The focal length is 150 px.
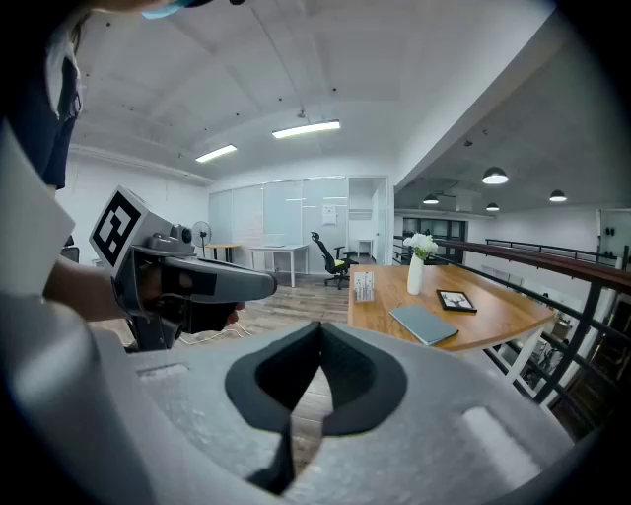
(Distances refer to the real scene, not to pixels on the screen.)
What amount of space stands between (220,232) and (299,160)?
332.6 cm

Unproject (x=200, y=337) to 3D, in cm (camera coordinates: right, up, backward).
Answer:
(-128.3, -97.4, -123.0)

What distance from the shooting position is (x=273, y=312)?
6.333 feet

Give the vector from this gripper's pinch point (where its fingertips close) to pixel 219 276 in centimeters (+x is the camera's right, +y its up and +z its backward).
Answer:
(-8.1, 2.8, -1.1)

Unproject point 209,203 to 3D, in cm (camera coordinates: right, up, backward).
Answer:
(-381.4, 158.6, -443.4)

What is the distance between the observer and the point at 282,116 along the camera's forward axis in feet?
7.833

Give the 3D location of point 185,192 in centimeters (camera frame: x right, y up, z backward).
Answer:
(-432.9, 183.4, -374.9)

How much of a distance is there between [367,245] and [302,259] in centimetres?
248.2

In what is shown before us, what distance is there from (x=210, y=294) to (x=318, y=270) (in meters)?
3.676

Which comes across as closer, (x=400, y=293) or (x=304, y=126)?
(x=400, y=293)

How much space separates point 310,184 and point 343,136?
1468 millimetres

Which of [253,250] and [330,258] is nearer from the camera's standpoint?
[330,258]

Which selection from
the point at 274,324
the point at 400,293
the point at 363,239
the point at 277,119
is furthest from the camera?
the point at 363,239

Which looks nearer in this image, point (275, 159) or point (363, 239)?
point (275, 159)

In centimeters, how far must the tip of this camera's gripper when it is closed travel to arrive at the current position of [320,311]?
204.5

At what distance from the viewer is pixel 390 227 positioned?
11.064 ft

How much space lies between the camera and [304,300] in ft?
7.632

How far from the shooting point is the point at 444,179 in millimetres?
3899

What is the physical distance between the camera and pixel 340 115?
2402mm

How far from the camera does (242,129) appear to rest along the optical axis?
2690 mm

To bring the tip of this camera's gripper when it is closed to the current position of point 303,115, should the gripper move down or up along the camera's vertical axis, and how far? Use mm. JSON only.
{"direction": "up", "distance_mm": 2623}

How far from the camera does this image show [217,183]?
434.5 cm

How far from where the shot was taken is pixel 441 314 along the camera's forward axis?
0.459 metres

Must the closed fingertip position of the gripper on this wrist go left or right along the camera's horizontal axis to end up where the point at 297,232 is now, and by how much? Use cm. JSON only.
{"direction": "left", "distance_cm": 53.6}

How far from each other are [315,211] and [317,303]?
7.668 ft

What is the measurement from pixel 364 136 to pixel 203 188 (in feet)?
17.829

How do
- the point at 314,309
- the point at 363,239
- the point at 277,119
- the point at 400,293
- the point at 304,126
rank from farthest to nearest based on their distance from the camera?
the point at 363,239 > the point at 277,119 > the point at 304,126 > the point at 314,309 > the point at 400,293
